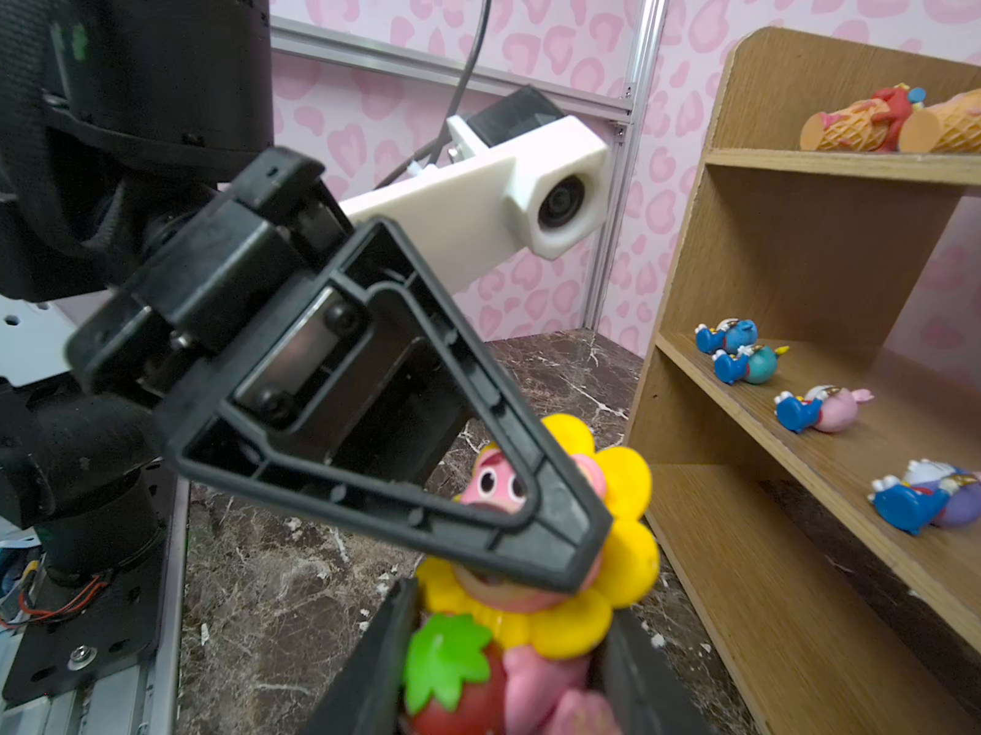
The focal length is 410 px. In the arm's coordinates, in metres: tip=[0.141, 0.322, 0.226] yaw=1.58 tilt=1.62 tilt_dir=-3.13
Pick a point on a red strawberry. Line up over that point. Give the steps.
Red strawberry: pixel (457, 693)
Where the gripper would land: (503, 603)
Gap right in the image ≈ -0.008 m
Gap up in the image ≈ -0.027 m
Image right, in the arm's axes = (cos(yaw), sin(yaw)) = (cos(1.58), sin(1.58)) = (-0.009, 1.000)
Image up, in the arm's axes = (-sin(yaw), cos(yaw)) = (-1.000, -0.009)
Move = gap right × image right + gap up × image up = -0.008 × (-0.009, 1.000) + (-0.027) × (-1.000, -0.009) = (0.027, -0.008) m
New position = tip + move = (0.141, 0.322) + (0.027, -0.008) = (0.168, 0.314) m
Distance to move = √(0.027² + (-0.008)²) = 0.028 m
Already lined up (within 0.02 m)? 0.028 ≥ 0.02, so no
